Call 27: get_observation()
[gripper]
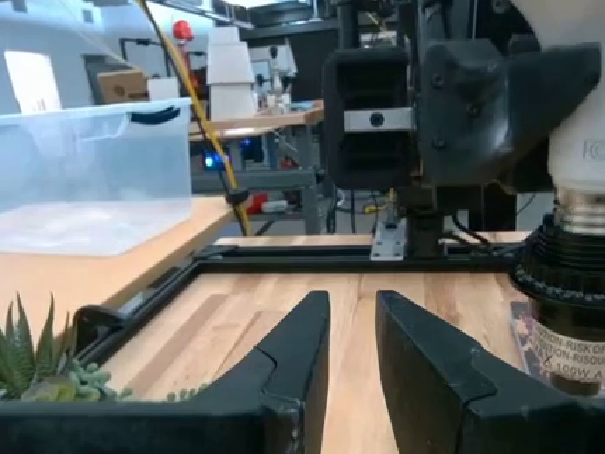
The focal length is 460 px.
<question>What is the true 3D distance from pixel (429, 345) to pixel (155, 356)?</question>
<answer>Around 50.4 centimetres</answer>
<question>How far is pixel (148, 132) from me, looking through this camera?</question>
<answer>Around 81.6 centimetres</answer>
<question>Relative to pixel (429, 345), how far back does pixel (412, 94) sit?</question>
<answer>Around 14.5 centimetres</answer>
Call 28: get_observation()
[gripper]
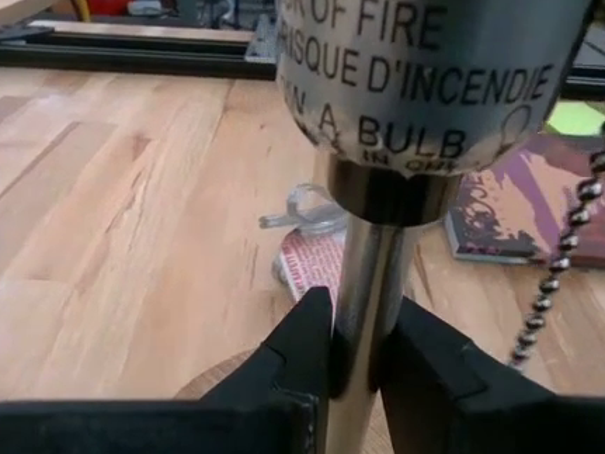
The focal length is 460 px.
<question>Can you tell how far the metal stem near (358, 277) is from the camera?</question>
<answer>Around 7.8 centimetres</answer>
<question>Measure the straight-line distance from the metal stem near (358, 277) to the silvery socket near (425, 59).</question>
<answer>Around 3.7 centimetres</answer>
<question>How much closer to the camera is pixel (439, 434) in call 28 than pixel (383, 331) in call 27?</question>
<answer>3.1 centimetres</answer>
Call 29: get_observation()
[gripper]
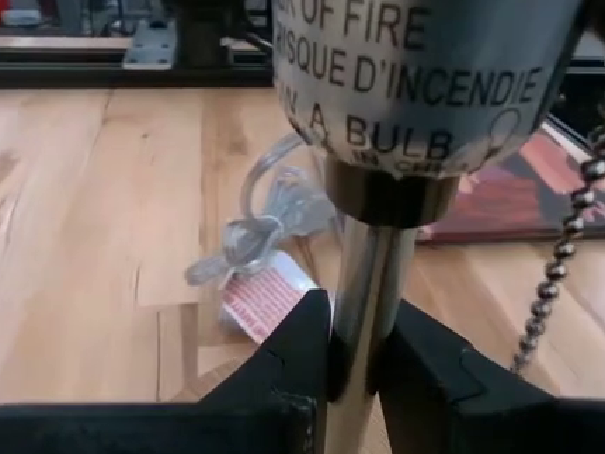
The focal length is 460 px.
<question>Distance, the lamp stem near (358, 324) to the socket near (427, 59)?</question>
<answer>Around 4.6 centimetres</answer>
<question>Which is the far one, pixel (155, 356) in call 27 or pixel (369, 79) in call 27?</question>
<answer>Pixel (155, 356) in call 27</answer>
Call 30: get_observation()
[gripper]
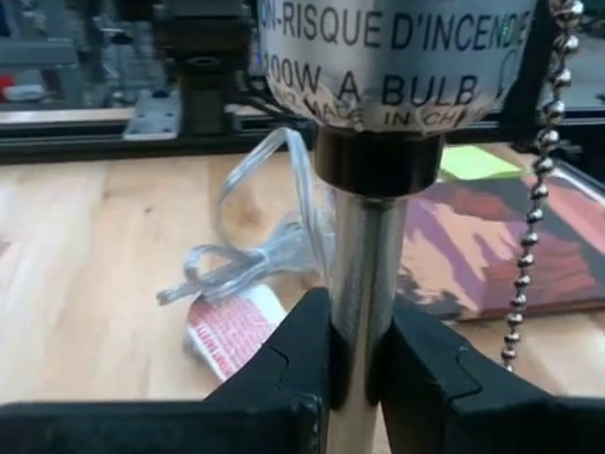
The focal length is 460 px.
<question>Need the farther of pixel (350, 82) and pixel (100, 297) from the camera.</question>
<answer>Pixel (100, 297)</answer>
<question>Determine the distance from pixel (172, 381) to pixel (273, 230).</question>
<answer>Around 14.4 centimetres</answer>
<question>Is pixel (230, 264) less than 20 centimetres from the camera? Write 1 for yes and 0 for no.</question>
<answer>0</answer>
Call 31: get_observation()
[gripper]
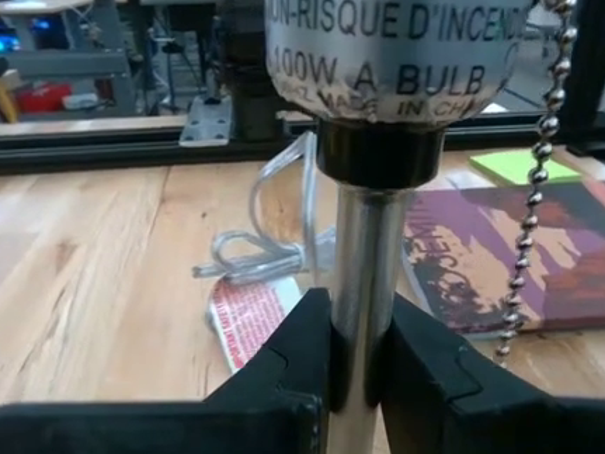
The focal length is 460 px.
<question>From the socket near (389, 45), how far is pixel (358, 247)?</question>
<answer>Around 3.2 centimetres</answer>
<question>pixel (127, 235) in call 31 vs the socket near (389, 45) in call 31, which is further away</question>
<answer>Pixel (127, 235) in call 31</answer>
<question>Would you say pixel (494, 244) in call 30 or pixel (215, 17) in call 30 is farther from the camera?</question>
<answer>Pixel (215, 17) in call 30</answer>
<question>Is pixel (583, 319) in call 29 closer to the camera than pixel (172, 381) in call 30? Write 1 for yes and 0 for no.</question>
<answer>0</answer>
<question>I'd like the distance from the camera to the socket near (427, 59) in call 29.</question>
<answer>Around 5.6 centimetres</answer>
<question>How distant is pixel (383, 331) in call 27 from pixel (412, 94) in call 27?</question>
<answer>Around 15.5 centimetres</answer>
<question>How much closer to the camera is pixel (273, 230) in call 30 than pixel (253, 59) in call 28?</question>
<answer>14.5 centimetres</answer>
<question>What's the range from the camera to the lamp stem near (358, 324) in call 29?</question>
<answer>Around 8.1 centimetres</answer>
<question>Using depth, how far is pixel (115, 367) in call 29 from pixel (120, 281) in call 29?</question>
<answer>Around 5.9 centimetres</answer>
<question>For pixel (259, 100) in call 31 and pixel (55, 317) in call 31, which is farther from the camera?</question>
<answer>Pixel (259, 100) in call 31</answer>
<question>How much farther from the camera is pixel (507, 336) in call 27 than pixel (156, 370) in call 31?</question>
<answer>23.6 centimetres</answer>
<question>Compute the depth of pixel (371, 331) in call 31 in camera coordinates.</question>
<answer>Around 8.0 centimetres</answer>
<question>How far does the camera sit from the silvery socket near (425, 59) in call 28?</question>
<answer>Around 5.5 centimetres</answer>
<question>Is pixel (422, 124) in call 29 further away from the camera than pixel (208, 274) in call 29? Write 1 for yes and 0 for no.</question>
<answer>0</answer>
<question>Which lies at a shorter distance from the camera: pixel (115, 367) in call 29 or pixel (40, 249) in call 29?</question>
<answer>Pixel (115, 367) in call 29</answer>
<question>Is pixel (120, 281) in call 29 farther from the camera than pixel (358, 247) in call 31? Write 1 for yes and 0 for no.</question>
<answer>1</answer>
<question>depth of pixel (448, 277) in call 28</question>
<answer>Around 26.3 centimetres</answer>
